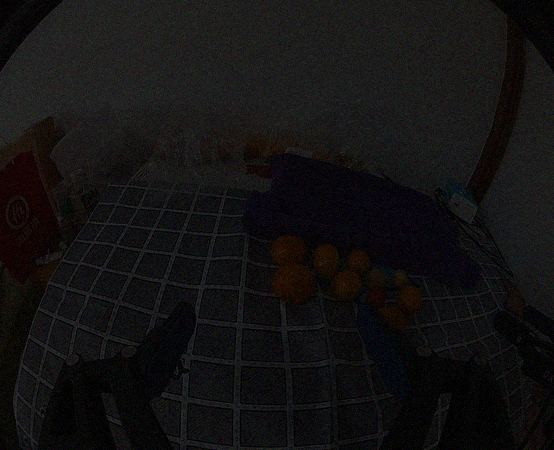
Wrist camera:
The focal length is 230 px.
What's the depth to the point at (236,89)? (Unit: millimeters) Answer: 459 millimeters
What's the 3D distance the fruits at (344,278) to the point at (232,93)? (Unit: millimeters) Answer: 477 millimeters
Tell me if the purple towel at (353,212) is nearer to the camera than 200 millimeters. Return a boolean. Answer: false
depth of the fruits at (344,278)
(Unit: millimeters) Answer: 224 millimeters
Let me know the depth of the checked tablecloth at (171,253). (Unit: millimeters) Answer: 244 millimeters
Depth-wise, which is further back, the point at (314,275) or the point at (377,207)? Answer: the point at (377,207)
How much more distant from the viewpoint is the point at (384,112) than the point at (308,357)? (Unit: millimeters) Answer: 298 millimeters
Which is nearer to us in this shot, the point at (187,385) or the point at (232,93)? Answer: the point at (187,385)
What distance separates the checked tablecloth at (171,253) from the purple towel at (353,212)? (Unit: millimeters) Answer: 283 millimeters
